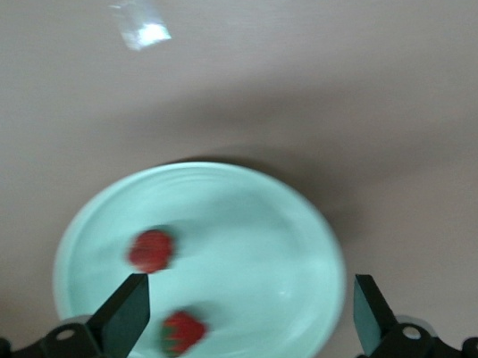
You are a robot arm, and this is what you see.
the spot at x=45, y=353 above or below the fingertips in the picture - below
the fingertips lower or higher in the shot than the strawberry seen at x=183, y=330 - higher
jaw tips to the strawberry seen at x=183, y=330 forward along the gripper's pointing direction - 8.3 cm
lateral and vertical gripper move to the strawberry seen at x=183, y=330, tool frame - left 5.7 cm, then down 7.8 cm
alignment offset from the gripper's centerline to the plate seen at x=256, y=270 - left 0.3 cm, then down 3.8 cm
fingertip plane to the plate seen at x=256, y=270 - 9.8 cm
